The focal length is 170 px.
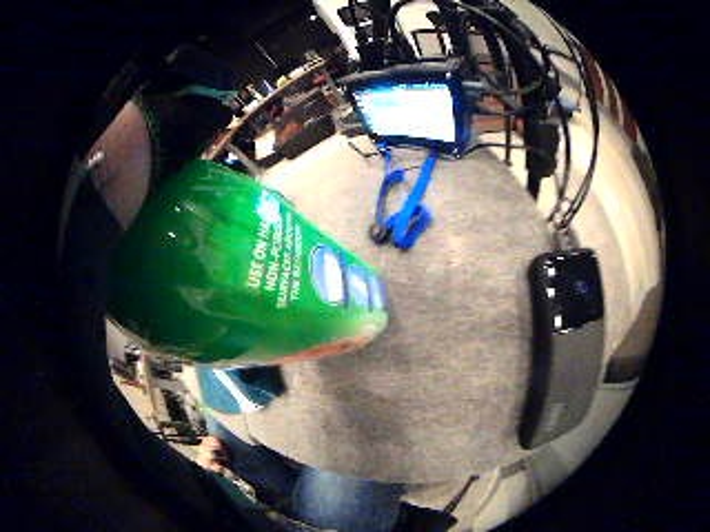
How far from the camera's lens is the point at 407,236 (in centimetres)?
14.3

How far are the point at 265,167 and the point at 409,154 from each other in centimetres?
208.1

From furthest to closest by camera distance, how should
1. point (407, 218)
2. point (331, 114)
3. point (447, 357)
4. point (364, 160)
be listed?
point (331, 114) → point (364, 160) → point (407, 218) → point (447, 357)

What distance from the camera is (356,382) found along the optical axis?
0.120m

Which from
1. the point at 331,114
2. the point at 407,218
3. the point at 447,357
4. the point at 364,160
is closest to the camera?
the point at 447,357

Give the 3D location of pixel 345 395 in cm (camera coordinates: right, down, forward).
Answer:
(-1.3, 12.1, 11.8)

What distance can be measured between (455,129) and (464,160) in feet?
0.127

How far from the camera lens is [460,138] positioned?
0.130 m

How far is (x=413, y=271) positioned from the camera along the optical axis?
136mm

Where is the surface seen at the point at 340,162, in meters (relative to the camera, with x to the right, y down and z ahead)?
(-0.030, -0.144, 0.236)

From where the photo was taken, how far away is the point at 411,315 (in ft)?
0.407

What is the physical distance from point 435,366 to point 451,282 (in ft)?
0.214

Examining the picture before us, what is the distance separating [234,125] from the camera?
4.086ft

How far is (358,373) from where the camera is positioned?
12.2cm

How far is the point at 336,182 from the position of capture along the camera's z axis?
221mm

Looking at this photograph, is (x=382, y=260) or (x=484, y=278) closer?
(x=484, y=278)

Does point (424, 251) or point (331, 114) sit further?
point (331, 114)

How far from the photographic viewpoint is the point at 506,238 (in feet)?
0.358

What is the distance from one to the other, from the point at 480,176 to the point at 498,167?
0.089ft

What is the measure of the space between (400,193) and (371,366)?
0.168 m

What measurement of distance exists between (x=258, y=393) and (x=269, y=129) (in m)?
2.310

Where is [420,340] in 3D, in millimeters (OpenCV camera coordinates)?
(45, 64, 114)

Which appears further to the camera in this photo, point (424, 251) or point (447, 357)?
point (424, 251)
